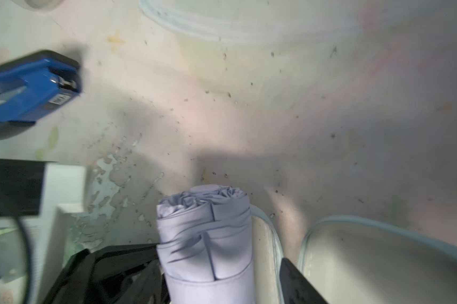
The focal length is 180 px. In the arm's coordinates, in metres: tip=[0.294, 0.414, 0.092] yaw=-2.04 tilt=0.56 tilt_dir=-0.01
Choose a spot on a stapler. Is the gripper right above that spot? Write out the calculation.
Stapler: pixel (24, 88)
Going straight down, the gripper lands at: (220, 260)
Gap right in the picture ≈ -0.235 m
Gap up in the picture ≈ 0.132 m
Picture right, in the arm's axes = (cos(yaw), sin(yaw)) = (cos(-2.04), sin(-2.04)) = (-0.452, -0.892)
Picture up, in the arm's axes = (-sin(yaw), cos(yaw)) = (0.892, -0.452)
Move = gap right × picture right + gap up × picture up = -0.235 × (-0.452, -0.892) + 0.132 × (0.892, -0.452) = (0.224, 0.150) m
Goal = tip + move = (0.294, 0.414) + (0.224, 0.150) = (0.518, 0.564) m
Distance to move = √(0.224² + 0.150²) = 0.270 m
Lined up (within 0.02 m)? 0.270 ≥ 0.02, so no
